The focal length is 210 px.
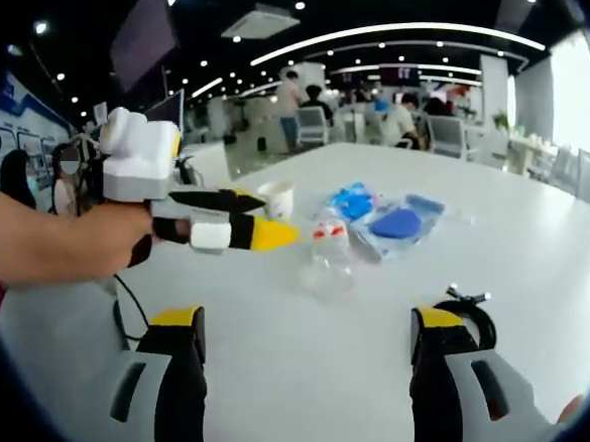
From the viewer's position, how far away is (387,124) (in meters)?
2.006

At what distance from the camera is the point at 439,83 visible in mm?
3765

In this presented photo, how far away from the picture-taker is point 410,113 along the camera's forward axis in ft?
6.367

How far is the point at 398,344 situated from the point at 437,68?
638.8 centimetres

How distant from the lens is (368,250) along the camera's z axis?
0.335m

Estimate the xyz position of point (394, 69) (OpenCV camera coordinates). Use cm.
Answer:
(138.4, -214.7, 222.6)

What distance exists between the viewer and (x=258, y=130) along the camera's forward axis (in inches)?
209.11

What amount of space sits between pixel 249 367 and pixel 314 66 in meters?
6.573

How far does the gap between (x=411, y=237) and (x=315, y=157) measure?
665 mm

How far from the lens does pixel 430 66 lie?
365.8cm

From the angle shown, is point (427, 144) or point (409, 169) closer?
point (409, 169)

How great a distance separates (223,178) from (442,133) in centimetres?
232.6

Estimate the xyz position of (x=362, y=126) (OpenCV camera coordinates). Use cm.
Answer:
(122.5, -174.2, 351.9)

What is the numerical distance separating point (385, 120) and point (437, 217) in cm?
211.5

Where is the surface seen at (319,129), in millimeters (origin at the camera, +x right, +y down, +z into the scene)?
(316, -1236, 2686)

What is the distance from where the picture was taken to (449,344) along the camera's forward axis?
6.0 cm

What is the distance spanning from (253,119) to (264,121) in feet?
1.063

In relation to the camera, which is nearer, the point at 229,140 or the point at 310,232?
the point at 310,232

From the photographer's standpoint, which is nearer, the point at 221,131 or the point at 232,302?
the point at 232,302

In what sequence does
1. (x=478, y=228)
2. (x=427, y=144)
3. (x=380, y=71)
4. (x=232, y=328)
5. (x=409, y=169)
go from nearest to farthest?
(x=232, y=328) < (x=478, y=228) < (x=409, y=169) < (x=427, y=144) < (x=380, y=71)

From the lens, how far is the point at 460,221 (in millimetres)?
352

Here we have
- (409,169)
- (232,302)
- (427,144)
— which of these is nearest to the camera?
(232,302)

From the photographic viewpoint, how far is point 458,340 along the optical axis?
60mm
